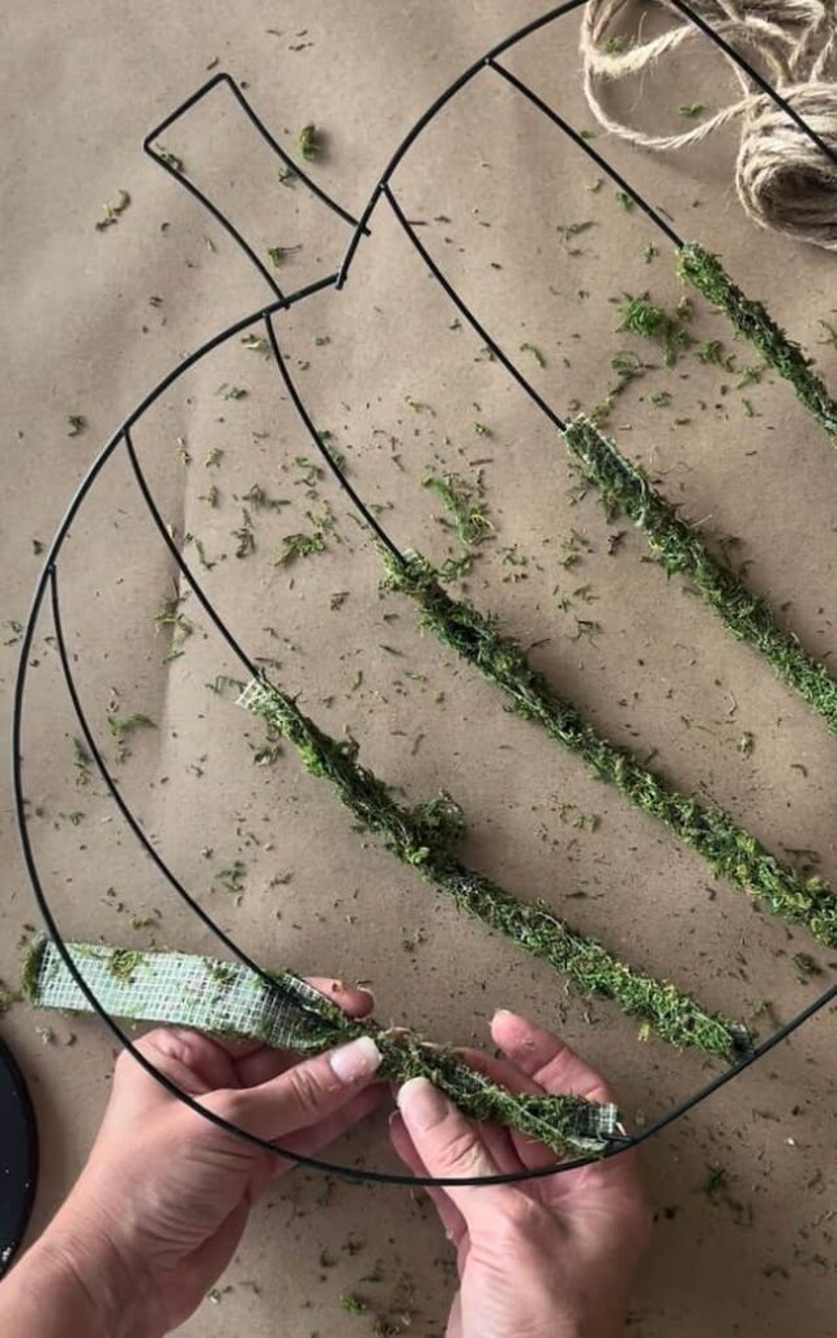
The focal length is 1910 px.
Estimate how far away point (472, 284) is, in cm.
78.8
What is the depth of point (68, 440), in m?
0.812
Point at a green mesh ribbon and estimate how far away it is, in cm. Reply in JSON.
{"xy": [295, 1028], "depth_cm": 74.5}
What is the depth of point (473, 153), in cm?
79.2
